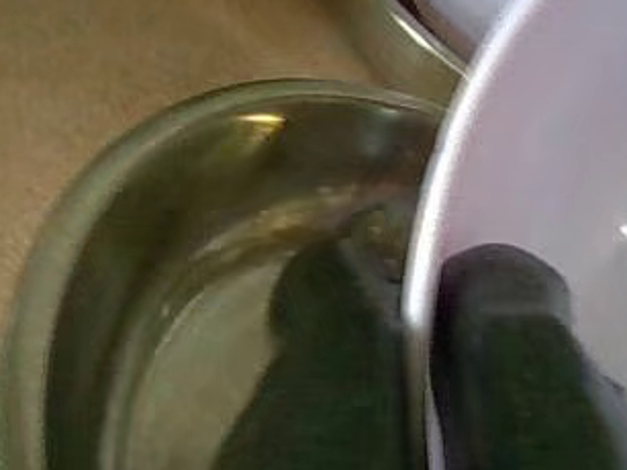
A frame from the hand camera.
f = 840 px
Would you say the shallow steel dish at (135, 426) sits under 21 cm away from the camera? yes
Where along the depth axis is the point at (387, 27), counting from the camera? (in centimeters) Depth: 21.6 cm.
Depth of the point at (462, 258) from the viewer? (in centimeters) About 8.5 cm.
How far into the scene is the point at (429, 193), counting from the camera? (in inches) It's roughly 3.2 in from the lens.
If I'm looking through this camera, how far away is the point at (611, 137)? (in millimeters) It's roughly 118 mm from the lens.
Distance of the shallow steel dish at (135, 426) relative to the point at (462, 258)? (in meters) 0.081 m
